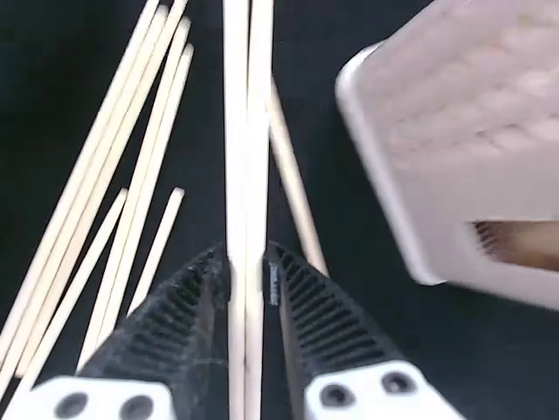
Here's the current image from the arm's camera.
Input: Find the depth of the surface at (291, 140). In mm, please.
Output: 219 millimeters
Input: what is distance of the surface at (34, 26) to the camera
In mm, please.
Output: 187 millimeters
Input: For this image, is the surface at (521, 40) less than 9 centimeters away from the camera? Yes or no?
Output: No
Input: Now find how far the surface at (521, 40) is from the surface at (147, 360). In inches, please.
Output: 5.5 inches
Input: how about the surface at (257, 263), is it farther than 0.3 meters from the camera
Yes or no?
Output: No
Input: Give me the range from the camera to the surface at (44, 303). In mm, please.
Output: 187 millimeters
